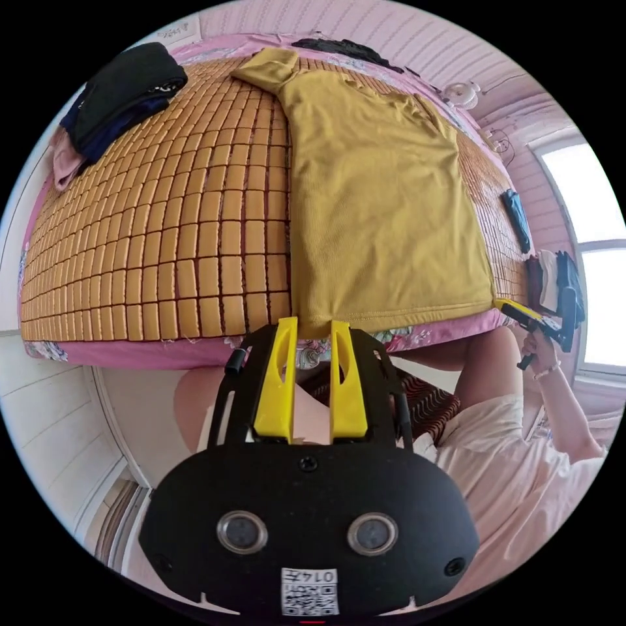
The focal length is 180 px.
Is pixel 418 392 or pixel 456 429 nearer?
pixel 456 429

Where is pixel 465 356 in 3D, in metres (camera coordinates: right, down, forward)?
(0.557, 0.139, 0.542)

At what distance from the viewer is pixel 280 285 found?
0.747 ft

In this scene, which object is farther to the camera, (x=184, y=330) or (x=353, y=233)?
(x=353, y=233)

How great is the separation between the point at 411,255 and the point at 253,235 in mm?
244

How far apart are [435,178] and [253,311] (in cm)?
50.0

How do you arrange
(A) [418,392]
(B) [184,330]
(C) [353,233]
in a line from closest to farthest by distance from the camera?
1. (B) [184,330]
2. (C) [353,233]
3. (A) [418,392]

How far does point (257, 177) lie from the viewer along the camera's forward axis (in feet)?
0.701

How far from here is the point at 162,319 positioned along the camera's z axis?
18.7cm

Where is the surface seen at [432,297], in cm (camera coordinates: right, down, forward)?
(20.5, -3.9, 28.7)

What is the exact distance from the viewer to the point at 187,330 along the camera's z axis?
197 millimetres

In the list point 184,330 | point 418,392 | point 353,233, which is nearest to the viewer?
point 184,330

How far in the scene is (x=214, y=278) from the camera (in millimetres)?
204

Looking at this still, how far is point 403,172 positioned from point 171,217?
42.1 centimetres

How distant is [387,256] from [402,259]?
0.102ft

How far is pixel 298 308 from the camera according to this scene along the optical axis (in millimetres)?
218

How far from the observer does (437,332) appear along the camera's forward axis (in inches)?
13.55

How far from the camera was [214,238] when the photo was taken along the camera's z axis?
0.202 meters

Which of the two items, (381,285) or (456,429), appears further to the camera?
(456,429)

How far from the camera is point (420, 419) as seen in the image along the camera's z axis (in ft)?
1.282

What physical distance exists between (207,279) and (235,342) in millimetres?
87

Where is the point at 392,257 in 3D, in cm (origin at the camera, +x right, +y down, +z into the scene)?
(11.7, -9.4, 25.9)

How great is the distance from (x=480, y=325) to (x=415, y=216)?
38.4 centimetres
